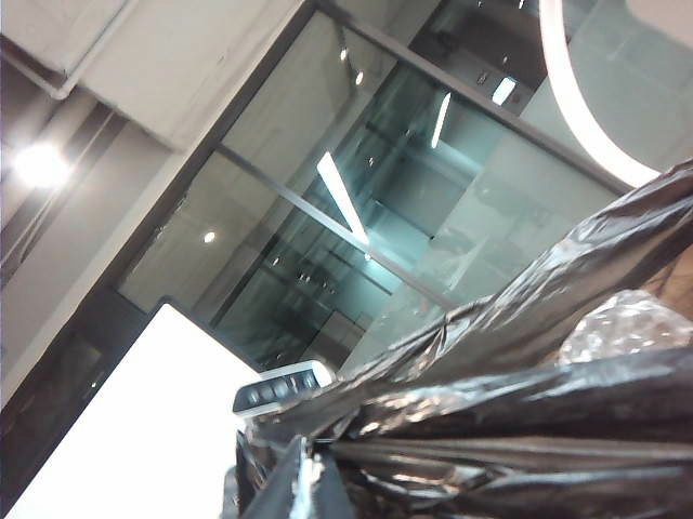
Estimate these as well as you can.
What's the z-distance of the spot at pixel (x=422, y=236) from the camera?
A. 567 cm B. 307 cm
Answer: B
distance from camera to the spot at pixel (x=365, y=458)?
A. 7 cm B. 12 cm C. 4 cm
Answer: B
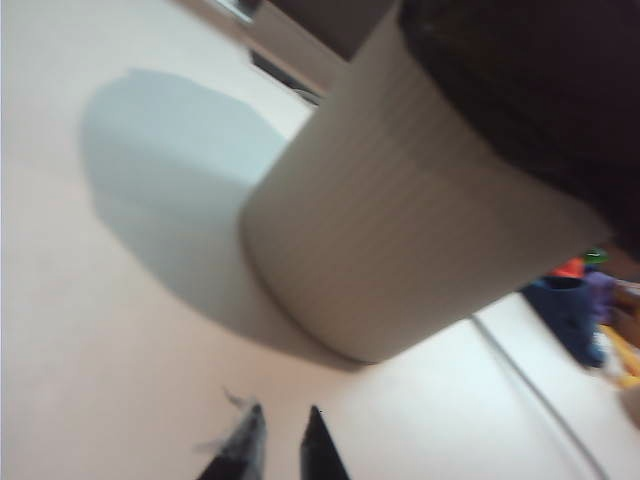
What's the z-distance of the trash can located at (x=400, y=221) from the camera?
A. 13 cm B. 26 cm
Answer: B
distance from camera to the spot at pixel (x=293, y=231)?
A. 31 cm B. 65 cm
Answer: A
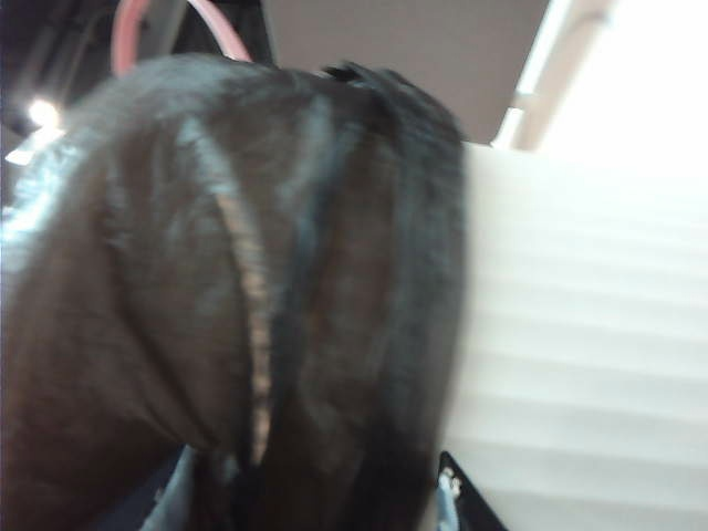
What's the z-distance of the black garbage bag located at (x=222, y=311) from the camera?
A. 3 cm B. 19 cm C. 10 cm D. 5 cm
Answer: C
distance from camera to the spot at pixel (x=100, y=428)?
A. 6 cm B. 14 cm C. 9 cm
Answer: C
